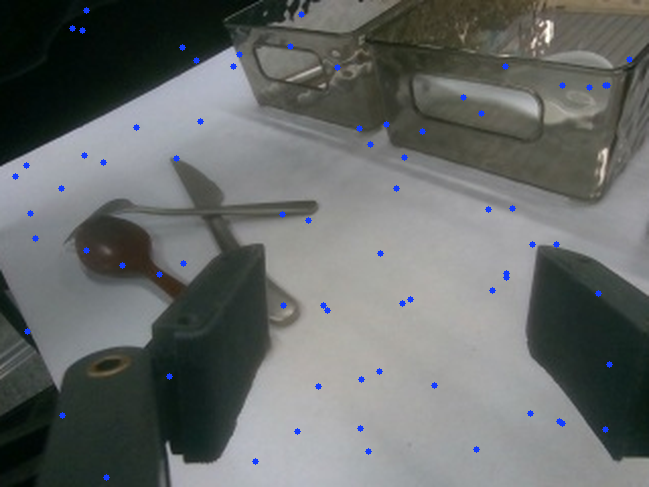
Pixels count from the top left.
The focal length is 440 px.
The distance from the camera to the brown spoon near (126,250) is 292mm.
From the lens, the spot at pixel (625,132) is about 210mm away.
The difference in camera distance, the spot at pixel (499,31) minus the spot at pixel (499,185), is 120mm.
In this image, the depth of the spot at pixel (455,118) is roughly 258mm.
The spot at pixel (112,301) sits 280mm from the camera.
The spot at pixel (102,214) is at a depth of 323mm.
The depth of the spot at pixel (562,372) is 85mm.
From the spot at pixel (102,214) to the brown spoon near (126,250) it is 50mm.
